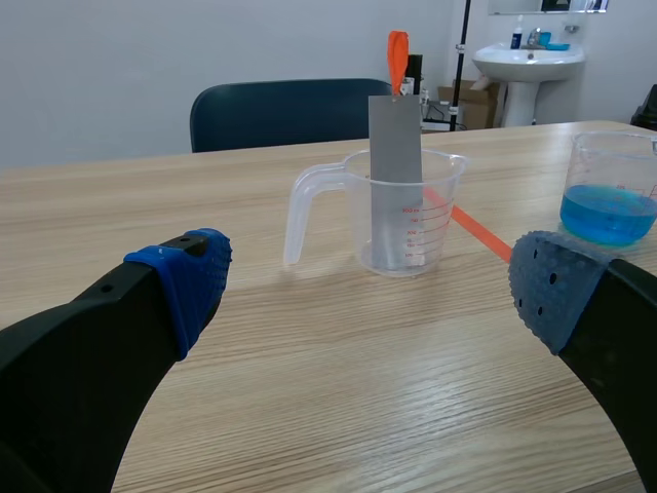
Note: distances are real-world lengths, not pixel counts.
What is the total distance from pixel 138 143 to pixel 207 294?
110.3 centimetres

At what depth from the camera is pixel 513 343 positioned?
266 mm

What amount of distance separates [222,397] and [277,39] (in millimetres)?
1349

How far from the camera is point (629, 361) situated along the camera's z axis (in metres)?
0.080

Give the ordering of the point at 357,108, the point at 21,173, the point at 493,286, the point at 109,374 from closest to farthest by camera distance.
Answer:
the point at 109,374 → the point at 493,286 → the point at 21,173 → the point at 357,108

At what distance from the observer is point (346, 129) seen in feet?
2.756

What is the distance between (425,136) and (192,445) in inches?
25.53

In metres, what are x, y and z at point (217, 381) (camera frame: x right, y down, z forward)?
(-0.068, 0.076, 0.238)

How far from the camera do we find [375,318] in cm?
28.8

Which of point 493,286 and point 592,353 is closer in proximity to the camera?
point 592,353

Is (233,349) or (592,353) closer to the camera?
(592,353)

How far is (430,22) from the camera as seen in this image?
6.893ft

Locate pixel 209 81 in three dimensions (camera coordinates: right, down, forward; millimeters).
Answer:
(-355, -501, 1167)

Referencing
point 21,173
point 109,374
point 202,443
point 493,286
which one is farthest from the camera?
point 21,173

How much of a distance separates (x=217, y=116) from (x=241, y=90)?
0.075m

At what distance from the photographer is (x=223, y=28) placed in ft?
3.773

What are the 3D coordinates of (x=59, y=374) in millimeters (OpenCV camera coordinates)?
(-45, 20, 65)

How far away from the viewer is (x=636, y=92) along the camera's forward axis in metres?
2.524

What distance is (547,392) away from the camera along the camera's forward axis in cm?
23.0

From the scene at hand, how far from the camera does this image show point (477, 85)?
2566 mm

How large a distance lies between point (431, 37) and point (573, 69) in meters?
0.977

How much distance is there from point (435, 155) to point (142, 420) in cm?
28.2

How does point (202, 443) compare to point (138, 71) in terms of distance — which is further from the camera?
point (138, 71)
